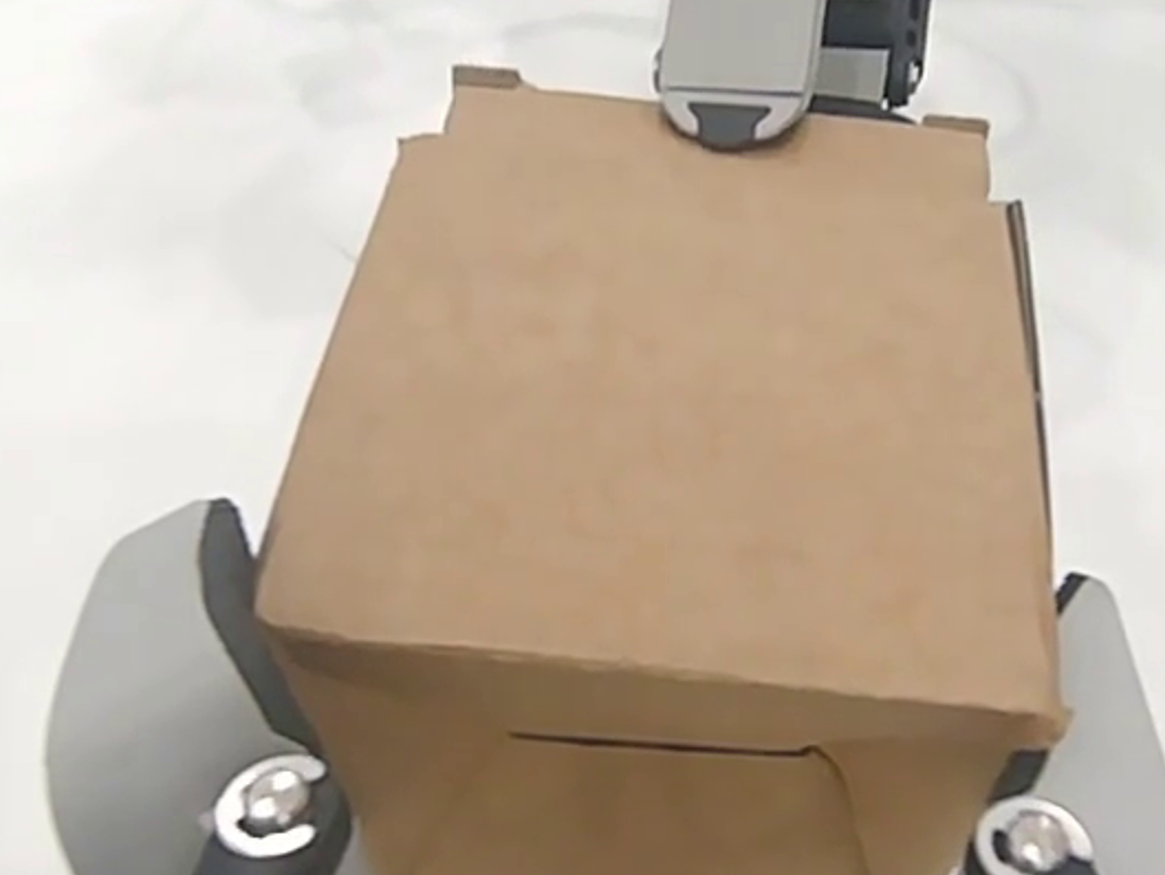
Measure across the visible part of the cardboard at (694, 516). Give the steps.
Actual span ≈ 8.0 cm
Endpoints: (288, 468), (1049, 559)
Span in the image = sqrt((1049 - 288)^2 + (559 - 468)^2) = 766 px
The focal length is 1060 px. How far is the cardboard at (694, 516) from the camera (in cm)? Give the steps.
Distance from the camera = focal length * actual span / span in the image = 1060 * 8.0 / 766 = 11.1 cm
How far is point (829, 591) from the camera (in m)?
0.106
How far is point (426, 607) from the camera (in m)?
0.099
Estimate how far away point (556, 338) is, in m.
0.121
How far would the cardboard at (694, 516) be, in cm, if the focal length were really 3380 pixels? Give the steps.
Distance from the camera = focal length * actual span / span in the image = 3380 * 8.0 / 766 = 35.3 cm
